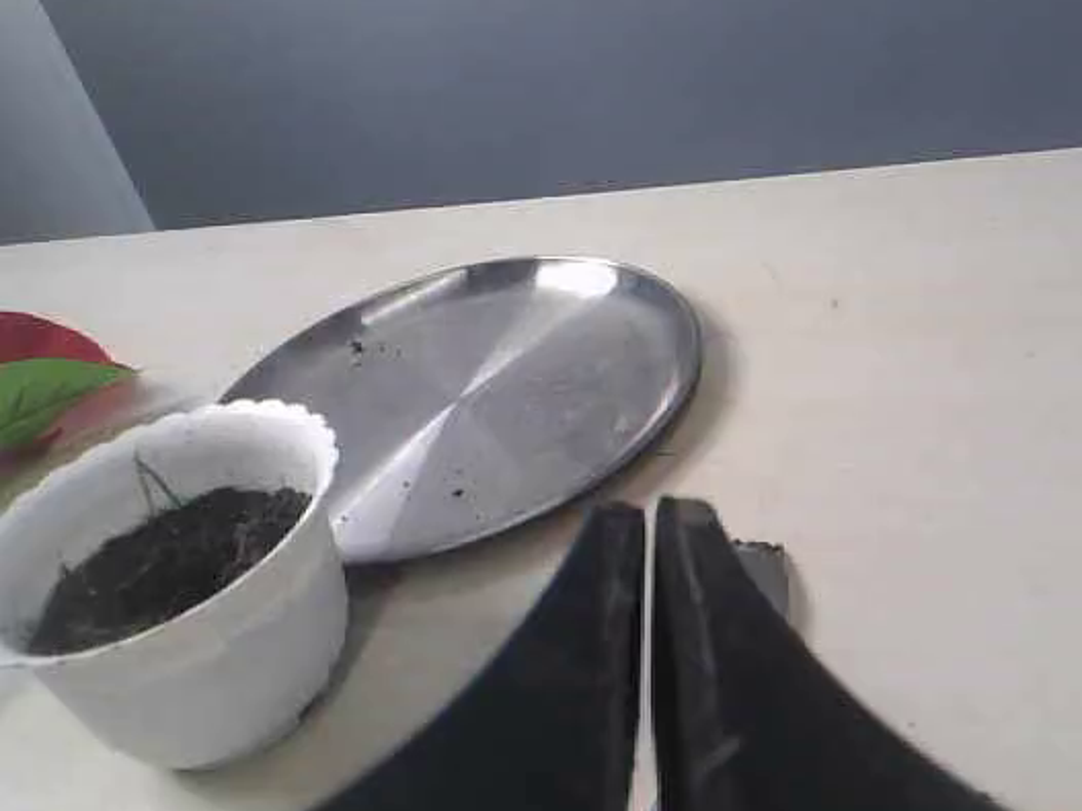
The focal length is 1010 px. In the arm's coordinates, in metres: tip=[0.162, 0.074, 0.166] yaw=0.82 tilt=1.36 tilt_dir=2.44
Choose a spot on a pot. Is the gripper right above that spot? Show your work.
Pot: pixel (208, 676)
Going straight down, the gripper lands: below the picture
Error right in the picture ≈ -0.173 m
Error up in the picture ≈ 0.120 m
Picture right, in the arm's axes = (cos(yaw), sin(yaw)) = (cos(0.82), sin(0.82)) = (0.682, 0.731)
Picture up, in the arm's axes = (-sin(yaw), cos(yaw)) = (-0.731, 0.682)
Move = error right × picture right + error up × picture up = -0.173 × (0.682, 0.731) + 0.120 × (-0.731, 0.682) = (-0.206, -0.045) m
Target = tip + move = (0.162, 0.074) + (-0.206, -0.045) = (-0.044, 0.029) m
Distance to move = √((-0.206)² + (-0.045)²) = 0.211 m
Lined up (within 0.02 m)? 0.211 ≥ 0.02, so no
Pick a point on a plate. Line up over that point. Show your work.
Plate: pixel (495, 387)
Going straight down, the gripper lands: below the picture
Error right in the picture ≈ -0.127 m
Error up in the picture ≈ 0.329 m
Picture right, in the arm's axes = (cos(yaw), sin(yaw)) = (cos(0.82), sin(0.82)) = (0.682, 0.731)
Picture up, in the arm's axes = (-sin(yaw), cos(yaw)) = (-0.731, 0.682)
Move = error right × picture right + error up × picture up = -0.127 × (0.682, 0.731) + 0.329 × (-0.731, 0.682) = (-0.327, 0.132) m
Target = tip + move = (0.162, 0.074) + (-0.327, 0.132) = (-0.165, 0.206) m
Distance to move = √((-0.327)² + 0.132²) = 0.353 m
Lined up before moving (within 0.02 m)? 0.353 ≥ 0.02, so no
